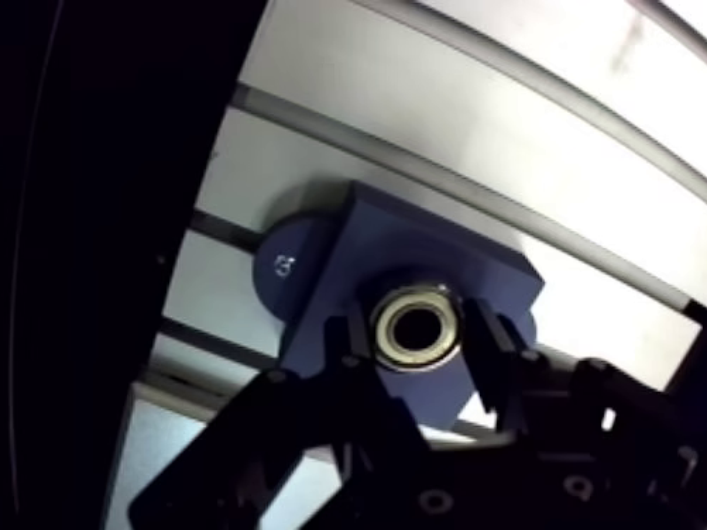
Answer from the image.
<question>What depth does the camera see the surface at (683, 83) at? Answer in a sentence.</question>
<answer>The distance between the camera and the surface at (683, 83) comes out to 7.0 inches.</answer>
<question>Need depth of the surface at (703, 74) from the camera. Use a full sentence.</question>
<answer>In camera coordinates, the surface at (703, 74) has a depth of 7.0 inches.</answer>
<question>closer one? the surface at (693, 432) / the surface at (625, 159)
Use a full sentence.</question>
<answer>Looking at the surface at (693, 432) and the surface at (625, 159), the camera sits closer to the surface at (693, 432).</answer>
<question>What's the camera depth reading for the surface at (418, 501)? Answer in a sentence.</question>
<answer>The distance between the camera and the surface at (418, 501) comes out to 3.2 inches.</answer>
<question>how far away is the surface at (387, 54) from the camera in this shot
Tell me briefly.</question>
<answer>The scene depth at the surface at (387, 54) is 6.9 inches.</answer>
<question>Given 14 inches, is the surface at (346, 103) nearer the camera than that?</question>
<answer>yes</answer>
